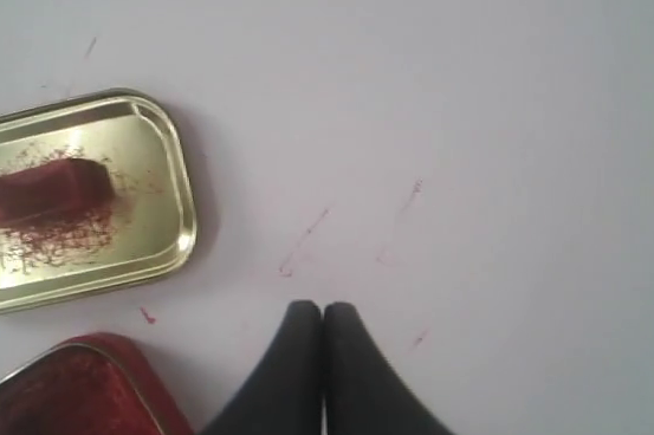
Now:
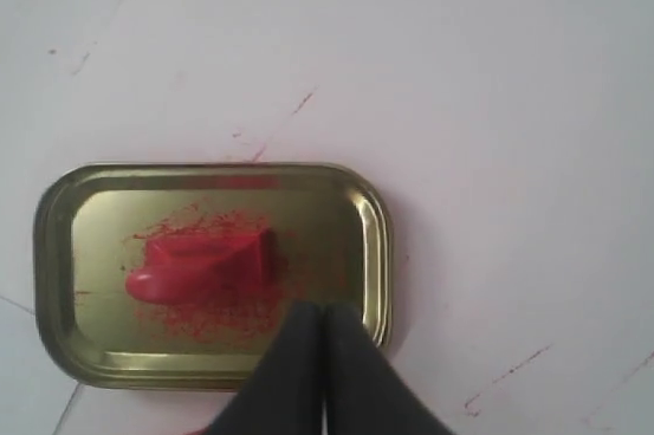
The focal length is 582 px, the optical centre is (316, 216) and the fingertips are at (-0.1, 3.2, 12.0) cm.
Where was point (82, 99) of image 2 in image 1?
out of view
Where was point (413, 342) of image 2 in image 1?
[225, 231]
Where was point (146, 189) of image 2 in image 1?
out of view
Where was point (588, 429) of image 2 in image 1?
[380, 264]
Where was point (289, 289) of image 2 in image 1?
[116, 206]
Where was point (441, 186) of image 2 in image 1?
[218, 92]
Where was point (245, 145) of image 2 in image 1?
[53, 92]
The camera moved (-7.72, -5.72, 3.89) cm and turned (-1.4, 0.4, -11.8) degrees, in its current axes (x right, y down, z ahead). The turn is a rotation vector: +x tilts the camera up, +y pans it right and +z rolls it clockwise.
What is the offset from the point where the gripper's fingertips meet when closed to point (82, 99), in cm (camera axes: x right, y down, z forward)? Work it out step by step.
Same point in image 1: out of view, so can't triangulate
Estimated depth ~ 23.2 cm
Right of the camera = (x - centre x) * depth / focal length = (82 - 316) * 23.2 / 582 = -9.3 cm
Down from the camera = (y - centre y) * depth / focal length = (99 - 216) * 23.2 / 582 = -4.7 cm
Offset = (right, down, depth) - fingertips = (-9.3, -4.7, 23.2) - (-0.1, 3.2, 12.0) = (-9.2, -7.9, 11.2) cm
Would closing now pinch that exact spot? no
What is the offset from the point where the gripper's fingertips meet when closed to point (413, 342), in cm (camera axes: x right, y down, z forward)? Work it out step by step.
Same point in image 1: (225, 231)
Lens distortion: small
Without the rotation = (225, 231) rotated by (1.4, -0.4, 11.8) degrees = (221, 198)
Disparity in x = 221 - 413 = -192 px
Pixels from centre = 221 - 316 = -95 px
Depth = (focal length * move right - pixels from centre * move ahead) / disparity = (582 * (-7.72) - (-95) * 3.89) / (-192) = (-4493.04 - (-369.55)) / (-192) = -4123.49 / (-192) = 21.5 cm
Right of the camera = (x - centre x) * depth / focal length = (413 - 316) * 21.5 / 582 = 3.6 cm
Down from the camera = (y - centre y) * depth / focal length = (342 - 216) * 21.5 / 582 = 4.7 cm
Offset = (right, down, depth) - fingertips = (3.6, 4.7, 21.5) - (-0.1, 3.2, 12.0) = (3.7, 1.5, 9.5) cm
Would closing now pinch that exact spot? no
